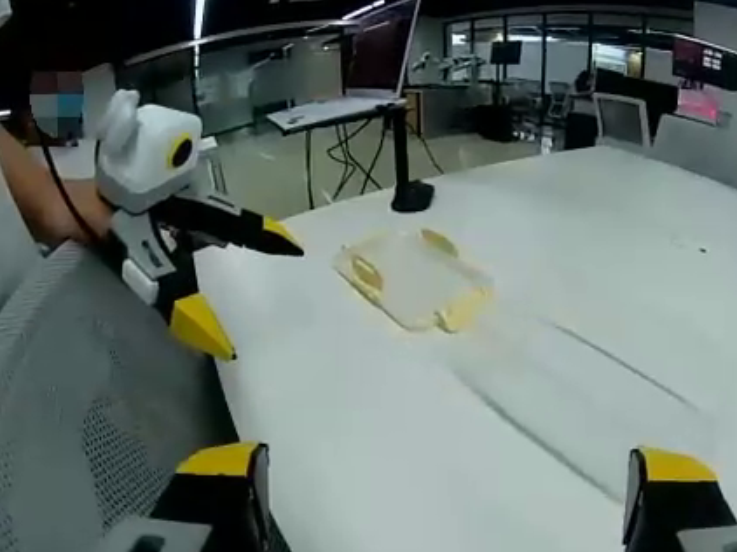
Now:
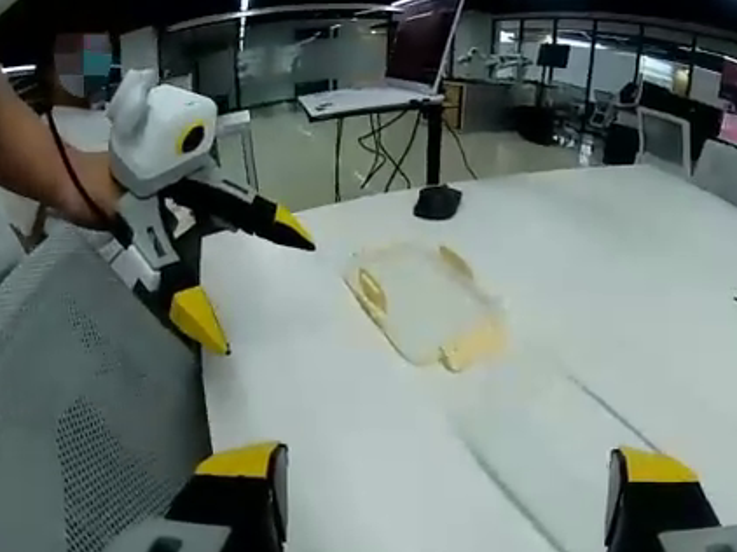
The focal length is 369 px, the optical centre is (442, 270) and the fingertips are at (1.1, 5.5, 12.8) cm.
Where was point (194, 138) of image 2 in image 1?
[183, 153]
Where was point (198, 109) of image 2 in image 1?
[185, 123]
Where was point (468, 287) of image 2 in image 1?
[454, 265]
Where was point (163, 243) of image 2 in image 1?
[158, 255]
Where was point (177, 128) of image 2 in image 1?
[167, 142]
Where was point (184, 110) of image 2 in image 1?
[172, 125]
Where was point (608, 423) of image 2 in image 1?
[601, 360]
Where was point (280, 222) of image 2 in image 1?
[268, 230]
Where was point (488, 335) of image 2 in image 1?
[478, 300]
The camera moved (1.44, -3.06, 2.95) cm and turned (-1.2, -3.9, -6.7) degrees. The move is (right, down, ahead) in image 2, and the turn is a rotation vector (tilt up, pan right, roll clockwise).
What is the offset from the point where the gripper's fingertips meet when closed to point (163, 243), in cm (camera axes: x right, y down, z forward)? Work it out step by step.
Same point in image 1: (158, 255)
Lens distortion: too large to triangulate
Depth: about 19.7 cm
Right of the camera: about -18.9 cm
Down from the camera: about -1.8 cm
Offset = (right, down, depth) - fingertips = (-18.9, -1.8, 19.7) - (1.1, 5.5, 12.8) = (-20.0, -7.3, 6.9) cm
If I closed now, would that point be between the fingertips? no
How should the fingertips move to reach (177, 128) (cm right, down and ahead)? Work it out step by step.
Same point in image 1: (167, 142)
Lens distortion: too large to triangulate
Depth: about 18.2 cm
Right of the camera: about -17.4 cm
Down from the camera: about -9.3 cm
Offset = (right, down, depth) - fingertips = (-17.4, -9.3, 18.2) - (1.1, 5.5, 12.8) = (-18.5, -14.8, 5.4) cm
If I closed now, would that point be between the fingertips? no
